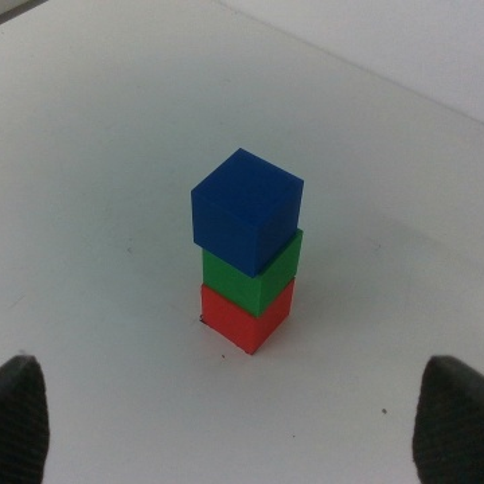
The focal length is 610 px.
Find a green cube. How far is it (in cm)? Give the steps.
Position in the image: (250, 291)
Edge pixels: (211, 287), (295, 268)
Size in the image = sqrt((295 - 211)^2 + (287 - 268)^2) = 86 px
Physical size: about 6.0 cm
Depth = focal length * physical size / size in the image = 610 * 6.0 / 86 = 42.6 cm
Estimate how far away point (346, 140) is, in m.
0.610
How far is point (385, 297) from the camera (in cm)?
49.2
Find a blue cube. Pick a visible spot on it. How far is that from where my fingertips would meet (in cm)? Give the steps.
Where the fingertips would meet: pixel (233, 402), depth: about 11.9 cm
Blue cube: pixel (248, 194), depth: about 36.1 cm
Forward = object depth - fingertip depth = 36.1 - 11.9 = 24.2 cm
Right of the fingertips: about 2.2 cm
Down from the fingertips: about -5.9 cm
Distance = sqrt(forward^2 + right^2 + down^2) = sqrt(24.2^2 + 2.2^2 + (-5.9)^2) = 25.0 cm
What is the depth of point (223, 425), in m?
0.431
